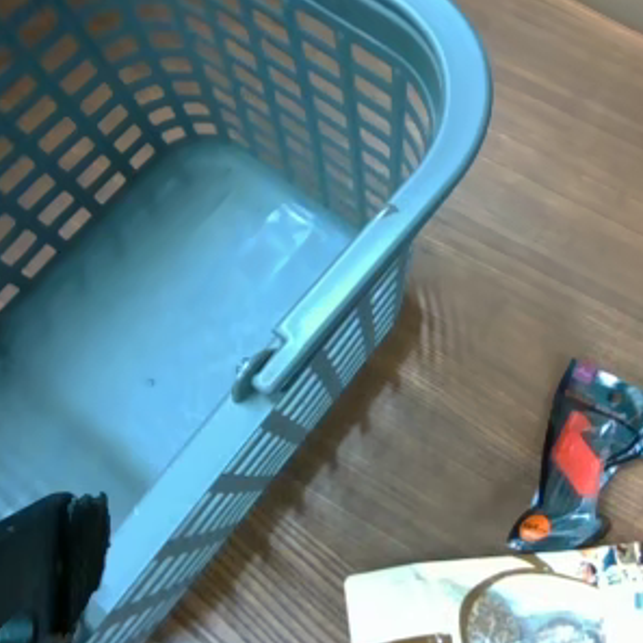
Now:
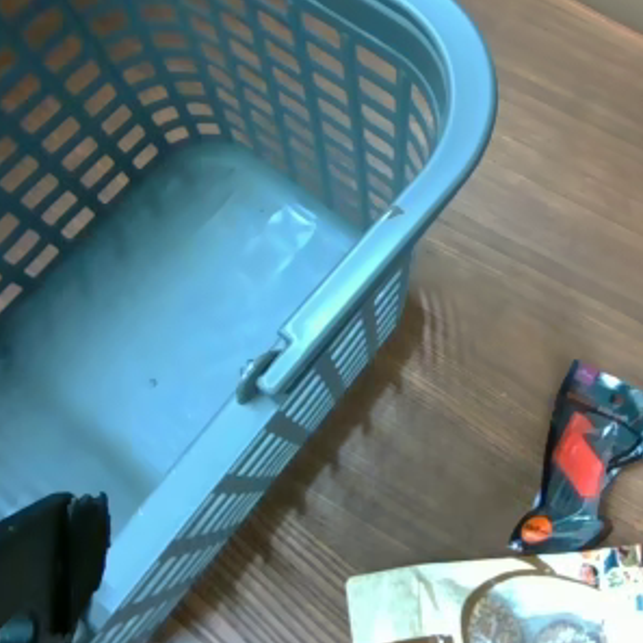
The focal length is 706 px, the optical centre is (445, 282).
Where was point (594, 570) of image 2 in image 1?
[592, 568]
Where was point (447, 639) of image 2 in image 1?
[445, 638]
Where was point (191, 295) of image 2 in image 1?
[188, 295]
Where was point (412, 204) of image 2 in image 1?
[408, 202]
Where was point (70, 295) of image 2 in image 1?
[67, 295]
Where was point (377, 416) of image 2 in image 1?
[375, 415]
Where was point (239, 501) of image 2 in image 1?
[237, 500]
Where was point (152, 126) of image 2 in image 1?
[149, 126]
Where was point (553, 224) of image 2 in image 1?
[550, 222]
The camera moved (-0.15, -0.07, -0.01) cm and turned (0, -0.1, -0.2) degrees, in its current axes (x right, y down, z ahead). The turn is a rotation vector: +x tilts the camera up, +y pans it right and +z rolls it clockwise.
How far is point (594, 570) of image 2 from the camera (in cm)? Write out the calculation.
Same point in image 1: (592, 568)
Lens distortion: small
Without the rotation = (592, 568) rotated by (0, 0.1, 0.2) degrees = (592, 569)
Disparity in x = 592 - 594 = -2 px, too small to triangulate
Depth ~ 46.5 cm
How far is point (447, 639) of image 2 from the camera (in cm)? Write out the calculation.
Same point in image 1: (445, 638)
Lens distortion: small
Without the rotation = (445, 638) rotated by (0, 0.1, 0.2) degrees = (445, 638)
Disparity in x = 445 - 447 = -2 px, too small to triangulate
Depth ~ 44.9 cm
